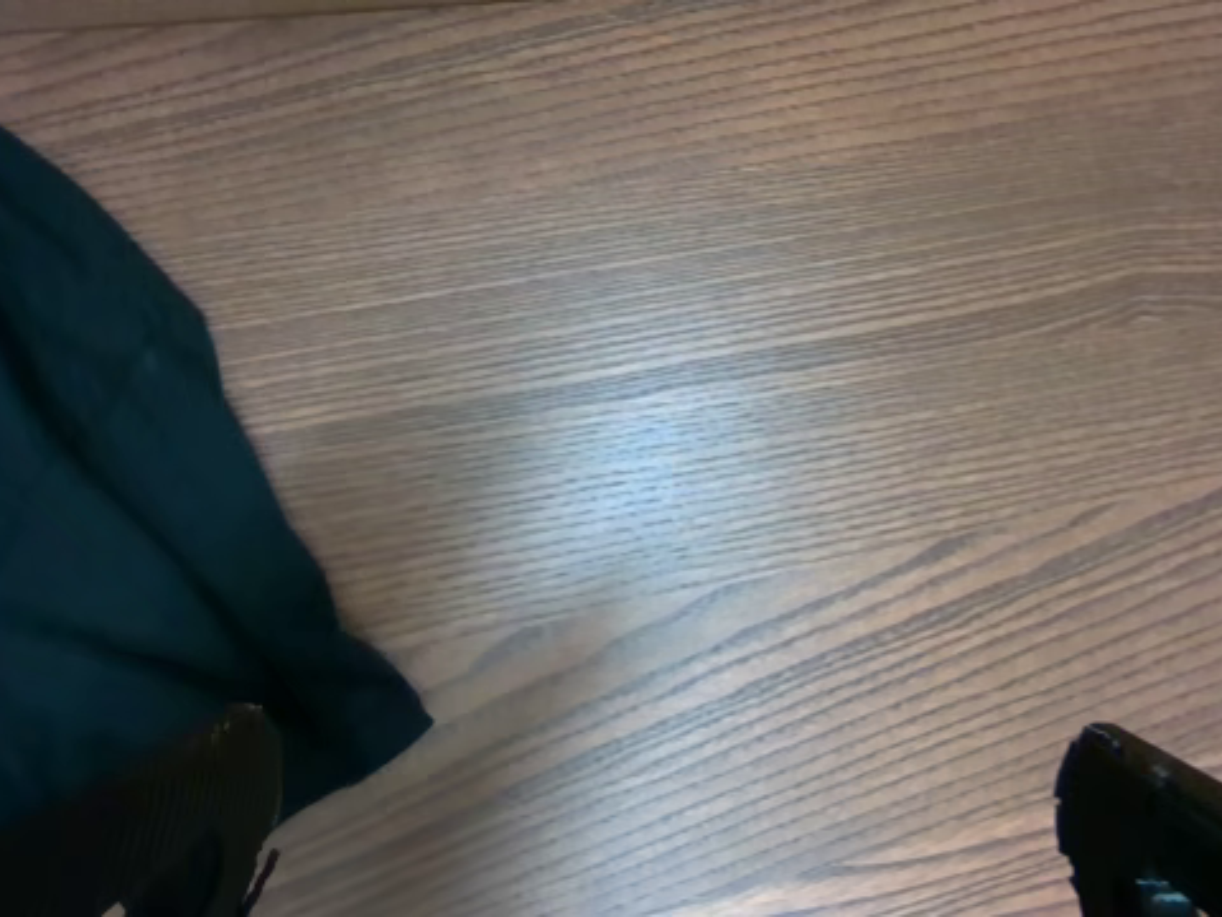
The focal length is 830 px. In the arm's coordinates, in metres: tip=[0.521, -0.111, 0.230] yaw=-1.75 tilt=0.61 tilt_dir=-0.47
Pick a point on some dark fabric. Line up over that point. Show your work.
Dark fabric: pixel (92, 587)
Going straight down, the gripper lands at: (555, 618)
Error right in the picture ≈ -0.158 m
Error up in the picture ≈ 0.012 m
Picture right, in the arm's axes = (cos(yaw), sin(yaw)) = (cos(-1.75), sin(-1.75)) = (-0.178, -0.984)
Picture up, in the arm's axes = (-sin(yaw), cos(yaw)) = (0.984, -0.178)
Move = error right × picture right + error up × picture up = -0.158 × (-0.178, -0.984) + 0.012 × (0.984, -0.178) = (0.040, 0.153) m
Target = tip + move = (0.521, -0.111) + (0.040, 0.153) = (0.561, 0.042) m
Distance to move = √(0.040² + 0.153²) = 0.158 m
Already lined up (within 0.02 m)? 0.158 ≥ 0.02, so no
